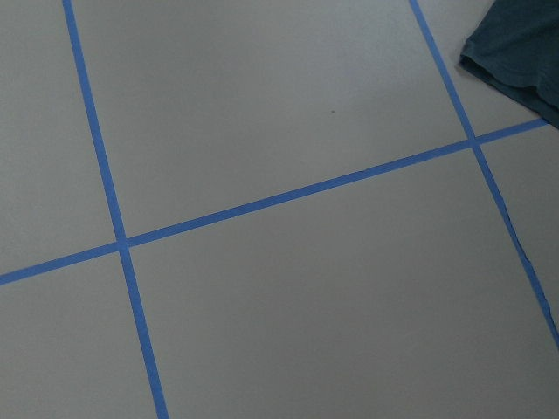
The range from the camera to point (390, 351) is 41.3 centimeters.
Measured point to point, point (198, 85) and point (498, 326) are 41.6 centimeters apart.
The distance of point (390, 351) from point (8, 242) is about 40.7 centimeters.
Judging by eye, point (198, 85) is 46.2 centimeters from the camera.
Looking through the camera, point (8, 242) is about 41.5 centimeters away.
Seen from the camera, point (279, 379) lies at a depth of 40.2 centimeters.
Seen from the camera, point (498, 326) lies at a depth of 42.3 centimeters.
